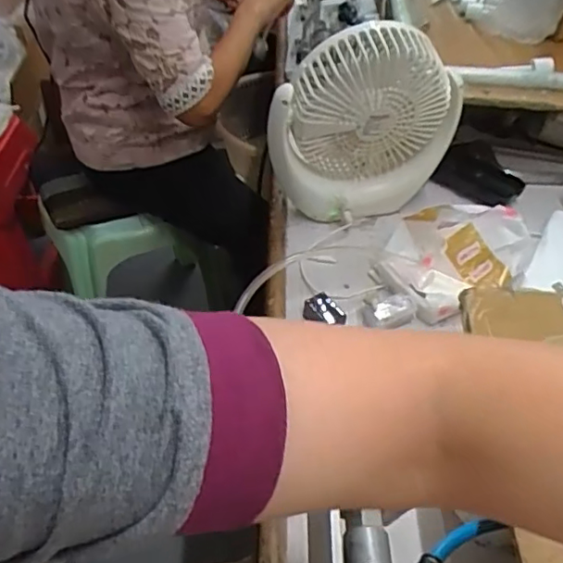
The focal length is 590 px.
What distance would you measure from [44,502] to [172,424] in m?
0.04

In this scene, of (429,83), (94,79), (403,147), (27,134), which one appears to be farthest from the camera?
(27,134)

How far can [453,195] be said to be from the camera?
0.71m

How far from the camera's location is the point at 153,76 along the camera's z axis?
0.81 meters

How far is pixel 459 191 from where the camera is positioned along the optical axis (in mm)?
713

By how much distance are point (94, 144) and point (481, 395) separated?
91.8cm

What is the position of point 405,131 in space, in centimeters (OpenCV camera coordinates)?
(13.2, -16.1, 62.7)

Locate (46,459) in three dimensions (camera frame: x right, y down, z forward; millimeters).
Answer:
(-64, 49, 159)

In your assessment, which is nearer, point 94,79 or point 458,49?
point 458,49

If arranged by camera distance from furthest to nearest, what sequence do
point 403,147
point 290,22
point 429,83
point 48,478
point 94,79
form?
1. point 290,22
2. point 94,79
3. point 403,147
4. point 429,83
5. point 48,478

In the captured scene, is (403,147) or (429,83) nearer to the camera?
(429,83)

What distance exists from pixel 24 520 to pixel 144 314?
0.225ft

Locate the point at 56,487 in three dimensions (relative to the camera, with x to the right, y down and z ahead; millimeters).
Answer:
(-63, 57, 162)

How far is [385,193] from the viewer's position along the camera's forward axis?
689 millimetres

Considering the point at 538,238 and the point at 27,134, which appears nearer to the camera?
the point at 538,238

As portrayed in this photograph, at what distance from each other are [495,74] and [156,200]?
0.66 metres

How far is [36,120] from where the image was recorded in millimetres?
1785

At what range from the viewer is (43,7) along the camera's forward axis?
85.9cm

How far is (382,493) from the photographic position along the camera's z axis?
201 millimetres

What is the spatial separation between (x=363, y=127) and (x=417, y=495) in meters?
0.46

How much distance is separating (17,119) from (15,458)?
1291mm

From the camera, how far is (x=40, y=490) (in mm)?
160

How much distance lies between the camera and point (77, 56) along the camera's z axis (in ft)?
2.90
